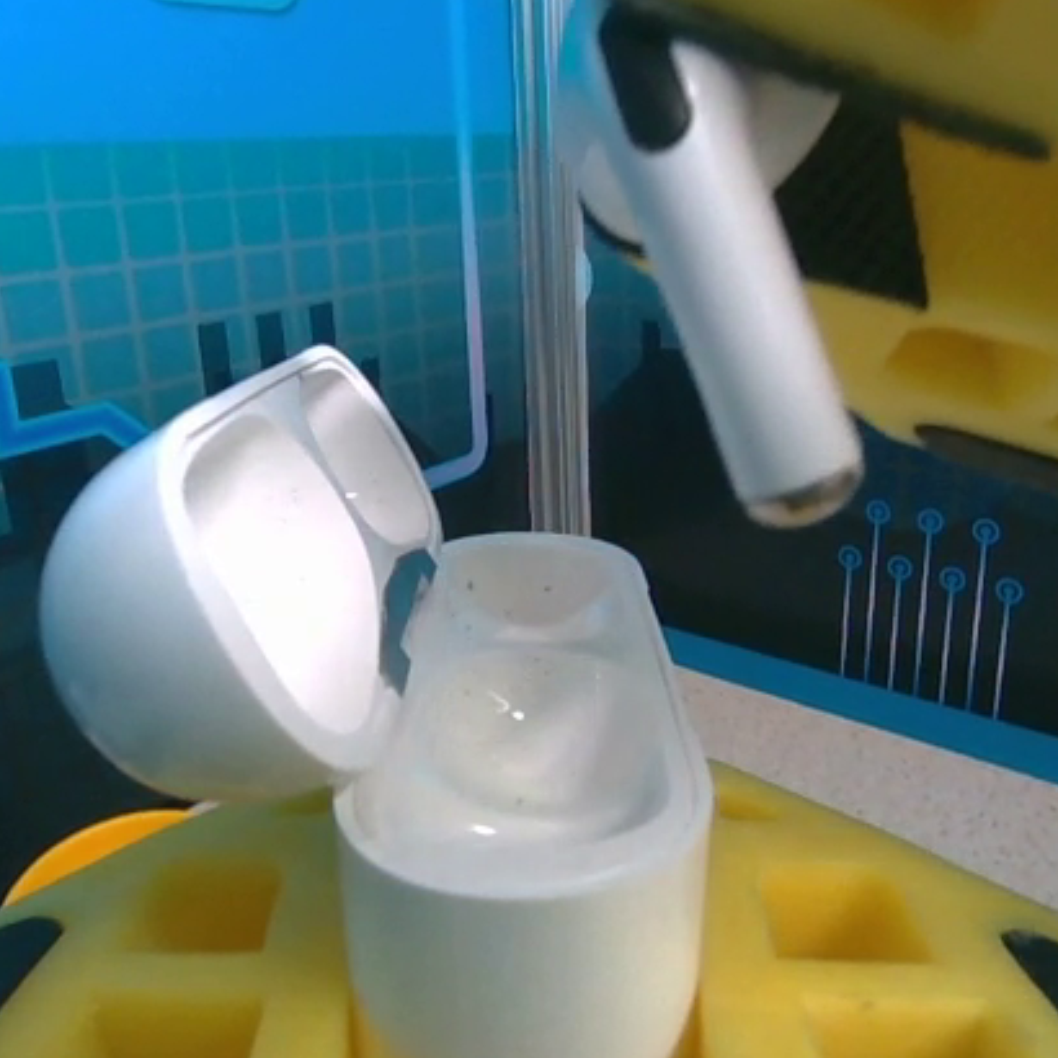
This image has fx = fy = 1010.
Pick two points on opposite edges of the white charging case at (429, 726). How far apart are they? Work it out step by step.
Actual span ≈ 4.2 cm
Edges: (165, 427), (688, 1019)
Apparent span = sqrt((688 - 165)^2 + (1019 - 427)^2) = 790 px
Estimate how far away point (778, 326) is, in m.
0.043
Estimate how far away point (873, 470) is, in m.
0.709
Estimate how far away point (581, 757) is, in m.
0.060
